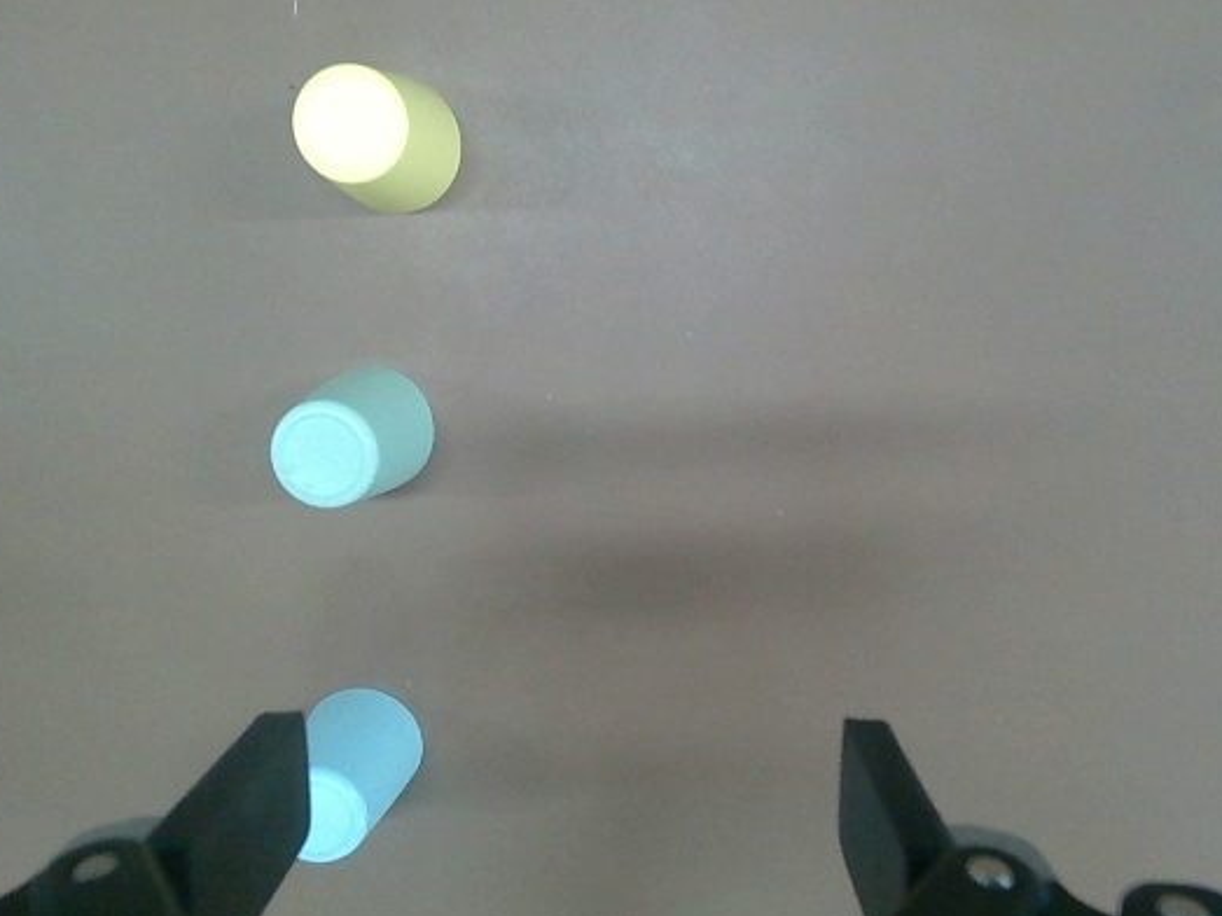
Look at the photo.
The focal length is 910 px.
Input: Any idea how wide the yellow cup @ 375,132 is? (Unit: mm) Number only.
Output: 95
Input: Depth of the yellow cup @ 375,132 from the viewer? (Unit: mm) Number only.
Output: 436
